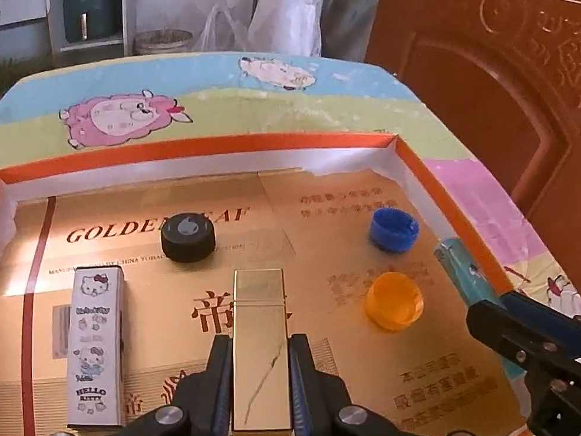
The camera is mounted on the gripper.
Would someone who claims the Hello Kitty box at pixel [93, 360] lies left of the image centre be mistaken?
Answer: no
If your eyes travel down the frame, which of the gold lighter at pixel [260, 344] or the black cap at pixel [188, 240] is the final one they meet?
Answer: the gold lighter
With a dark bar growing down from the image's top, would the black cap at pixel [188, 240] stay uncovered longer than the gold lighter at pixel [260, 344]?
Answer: no
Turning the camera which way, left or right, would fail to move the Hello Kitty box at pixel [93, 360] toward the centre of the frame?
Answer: right
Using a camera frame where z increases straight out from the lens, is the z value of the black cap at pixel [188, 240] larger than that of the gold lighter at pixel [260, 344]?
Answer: yes
